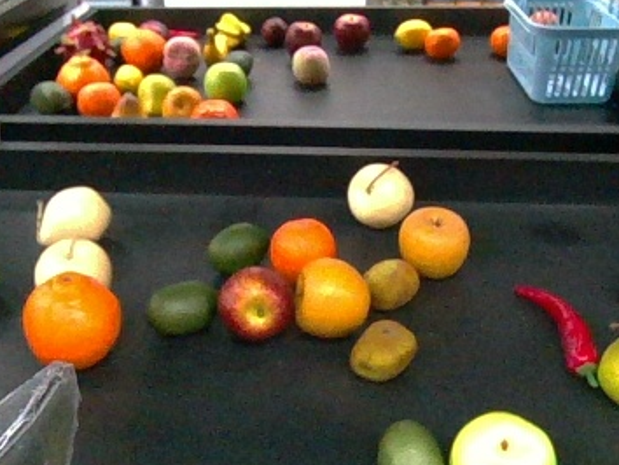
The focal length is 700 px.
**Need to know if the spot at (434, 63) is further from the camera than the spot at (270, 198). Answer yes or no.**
yes

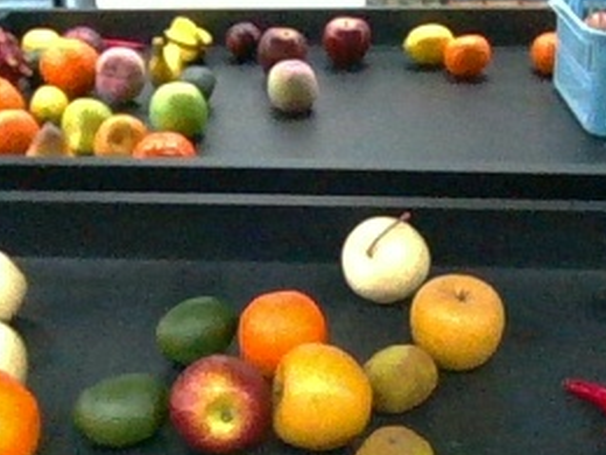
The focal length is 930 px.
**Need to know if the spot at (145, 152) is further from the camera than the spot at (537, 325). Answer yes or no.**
yes

